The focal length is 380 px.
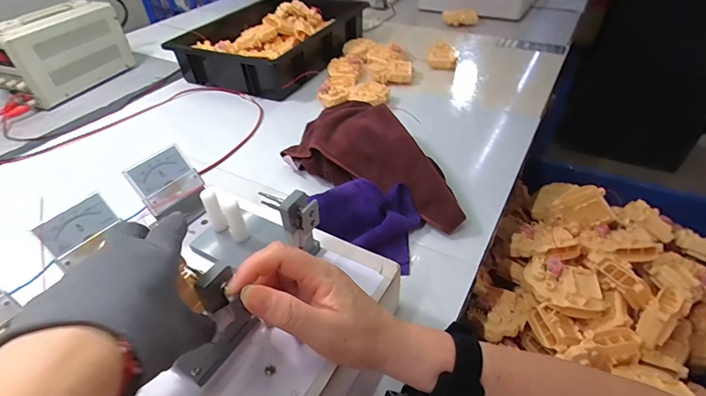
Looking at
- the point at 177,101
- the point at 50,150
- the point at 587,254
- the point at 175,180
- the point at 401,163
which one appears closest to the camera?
the point at 175,180

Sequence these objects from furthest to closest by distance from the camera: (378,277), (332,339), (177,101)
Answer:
(177,101)
(378,277)
(332,339)

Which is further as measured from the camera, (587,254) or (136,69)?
(136,69)

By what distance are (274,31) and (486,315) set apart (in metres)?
0.829

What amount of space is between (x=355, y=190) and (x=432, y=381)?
0.256 m

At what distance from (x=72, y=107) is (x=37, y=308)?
82.4 centimetres

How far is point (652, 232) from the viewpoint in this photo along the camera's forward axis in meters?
0.595

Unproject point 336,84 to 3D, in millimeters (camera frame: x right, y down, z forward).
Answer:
(-34, -239, 800)

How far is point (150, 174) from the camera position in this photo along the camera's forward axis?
0.404 m

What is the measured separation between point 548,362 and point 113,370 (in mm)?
296

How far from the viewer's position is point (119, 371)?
0.509 feet

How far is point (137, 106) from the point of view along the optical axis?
0.807 metres

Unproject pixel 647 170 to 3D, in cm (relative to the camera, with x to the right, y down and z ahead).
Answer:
(164.3, -15.3, 211.8)

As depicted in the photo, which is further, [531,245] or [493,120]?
[493,120]

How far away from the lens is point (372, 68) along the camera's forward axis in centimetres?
85.6

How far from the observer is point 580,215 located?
61.5 centimetres

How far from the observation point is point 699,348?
0.493 m

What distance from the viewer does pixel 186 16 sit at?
66.56 inches

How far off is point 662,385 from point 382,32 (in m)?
1.158

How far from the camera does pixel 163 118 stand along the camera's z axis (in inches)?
29.95

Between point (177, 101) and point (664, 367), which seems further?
point (177, 101)

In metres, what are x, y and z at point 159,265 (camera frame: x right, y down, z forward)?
(-0.111, 0.039, 0.219)

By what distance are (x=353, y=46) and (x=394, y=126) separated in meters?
0.487
